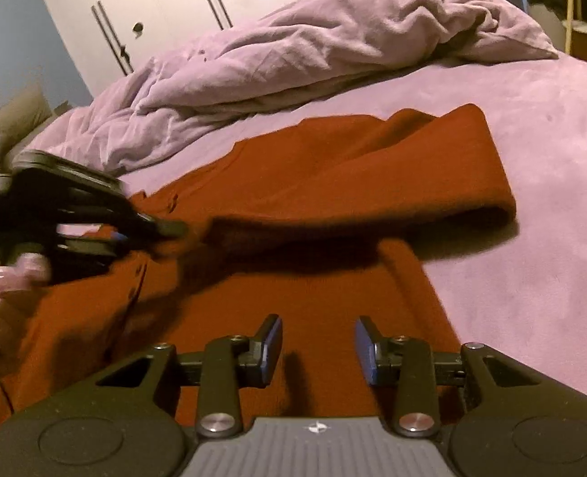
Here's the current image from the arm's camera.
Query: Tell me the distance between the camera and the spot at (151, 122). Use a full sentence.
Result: The distance from the camera to the spot at (151, 122) is 640 mm.
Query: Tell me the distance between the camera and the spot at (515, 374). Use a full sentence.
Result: The distance from the camera to the spot at (515, 374) is 65 mm.
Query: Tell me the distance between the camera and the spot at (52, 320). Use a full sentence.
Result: The distance from the camera to the spot at (52, 320) is 316 mm.
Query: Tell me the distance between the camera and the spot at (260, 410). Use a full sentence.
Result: The distance from the camera to the spot at (260, 410) is 156 mm.
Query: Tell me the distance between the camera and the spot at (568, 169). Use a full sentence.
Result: The distance from the camera to the spot at (568, 169) is 186 mm.
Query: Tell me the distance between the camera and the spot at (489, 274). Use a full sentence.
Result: The distance from the camera to the spot at (489, 274) is 164 mm.
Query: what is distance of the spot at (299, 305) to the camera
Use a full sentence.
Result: The range from the camera to the spot at (299, 305) is 199 mm.
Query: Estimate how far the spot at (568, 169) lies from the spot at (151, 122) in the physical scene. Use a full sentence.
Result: The straight-line distance between the spot at (151, 122) and the spot at (568, 169) is 712 mm.
